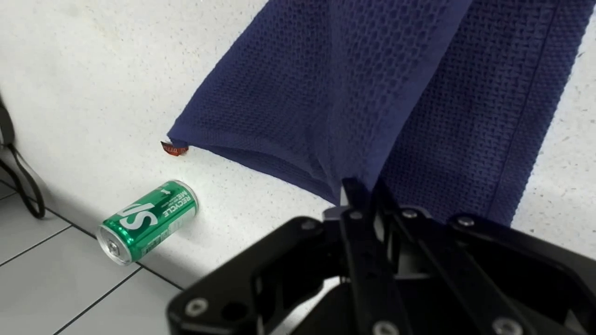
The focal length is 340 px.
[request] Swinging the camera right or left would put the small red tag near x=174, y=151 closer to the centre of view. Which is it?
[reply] left
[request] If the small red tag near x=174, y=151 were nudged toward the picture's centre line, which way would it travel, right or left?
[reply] right
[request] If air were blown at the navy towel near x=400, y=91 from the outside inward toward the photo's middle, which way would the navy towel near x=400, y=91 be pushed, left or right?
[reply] left
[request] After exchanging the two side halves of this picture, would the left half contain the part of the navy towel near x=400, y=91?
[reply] yes
